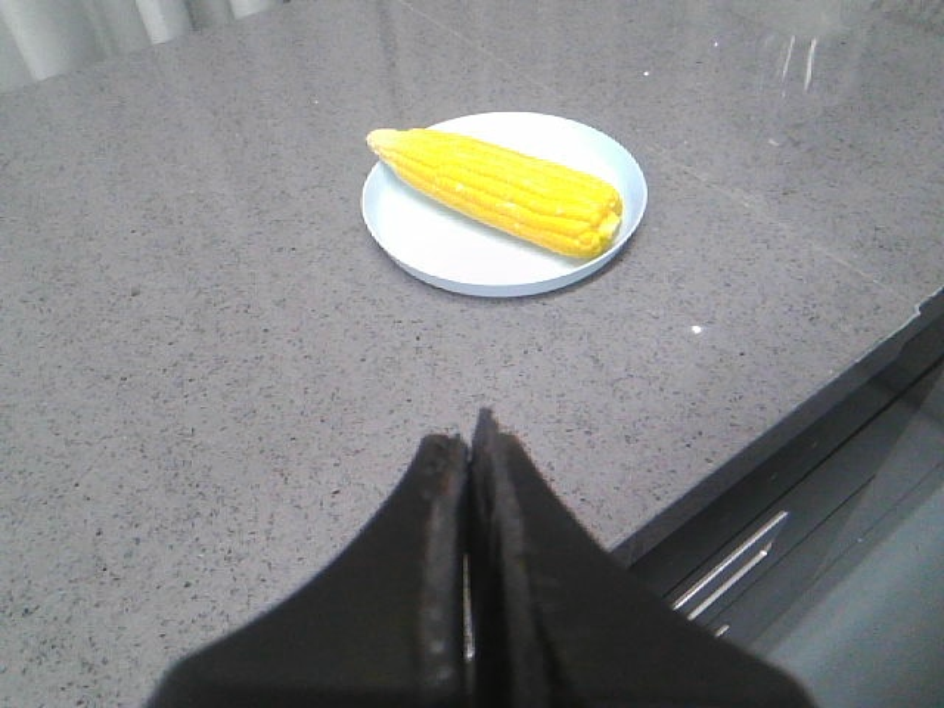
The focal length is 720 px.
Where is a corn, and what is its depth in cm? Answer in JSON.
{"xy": [558, 207], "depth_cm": 41.8}
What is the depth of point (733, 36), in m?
0.636
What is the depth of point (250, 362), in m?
0.403
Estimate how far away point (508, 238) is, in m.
0.459
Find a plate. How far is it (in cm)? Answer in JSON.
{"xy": [463, 257], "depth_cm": 44.8}
